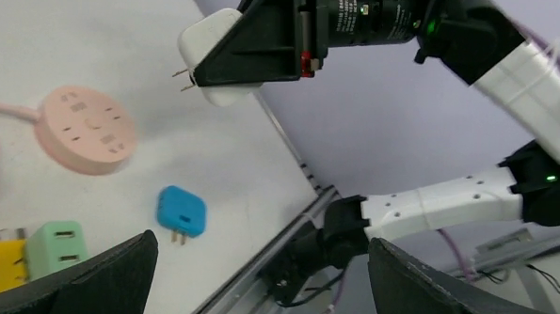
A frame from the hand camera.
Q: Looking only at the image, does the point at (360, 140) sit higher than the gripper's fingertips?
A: Yes.
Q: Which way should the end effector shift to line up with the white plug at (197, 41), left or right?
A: Left.
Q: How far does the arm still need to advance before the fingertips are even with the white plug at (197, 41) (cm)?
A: Approx. 18.1 cm.
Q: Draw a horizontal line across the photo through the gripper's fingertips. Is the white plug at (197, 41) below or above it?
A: Above.
